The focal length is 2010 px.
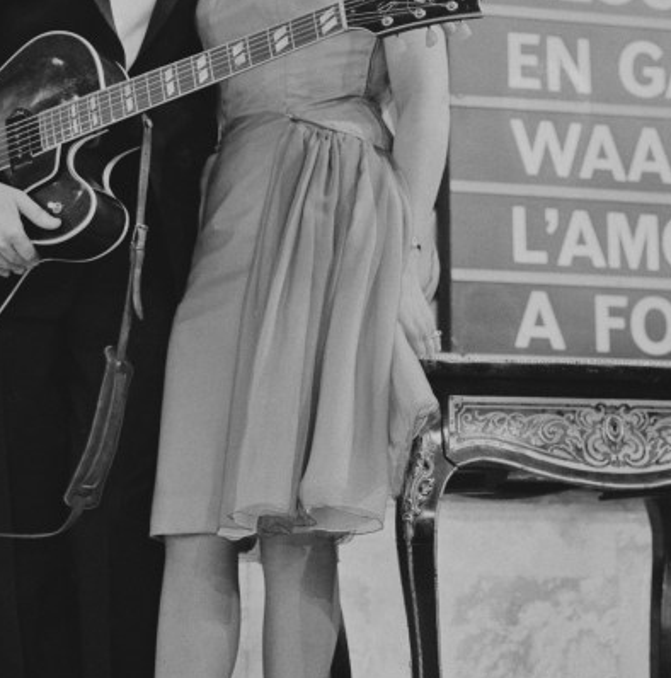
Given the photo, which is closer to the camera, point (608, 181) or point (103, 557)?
point (103, 557)

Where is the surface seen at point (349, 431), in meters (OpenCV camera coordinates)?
(0.02, 0.11, 2.48)

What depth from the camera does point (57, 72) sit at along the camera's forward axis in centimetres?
260

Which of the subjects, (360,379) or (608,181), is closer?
(360,379)

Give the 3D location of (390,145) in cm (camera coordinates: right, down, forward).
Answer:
(7, -25, 265)

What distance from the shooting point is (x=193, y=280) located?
104 inches

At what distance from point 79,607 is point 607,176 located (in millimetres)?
1641

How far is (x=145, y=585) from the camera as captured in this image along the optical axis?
2632 mm

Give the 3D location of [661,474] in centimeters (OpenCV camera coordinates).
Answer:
(42, 17, 265)

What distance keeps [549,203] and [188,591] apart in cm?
152

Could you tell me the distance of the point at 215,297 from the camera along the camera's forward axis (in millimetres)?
2586

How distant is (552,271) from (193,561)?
4.75 ft

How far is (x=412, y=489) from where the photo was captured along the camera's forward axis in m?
2.52

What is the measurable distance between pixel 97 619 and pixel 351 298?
1.76 feet

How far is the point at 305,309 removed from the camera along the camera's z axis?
251 cm

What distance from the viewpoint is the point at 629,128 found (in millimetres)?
3900

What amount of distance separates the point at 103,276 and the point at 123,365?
18cm

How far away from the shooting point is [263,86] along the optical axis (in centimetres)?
262

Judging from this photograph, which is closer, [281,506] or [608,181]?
[281,506]

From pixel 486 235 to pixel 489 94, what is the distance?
0.89ft

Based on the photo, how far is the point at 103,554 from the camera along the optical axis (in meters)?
2.60
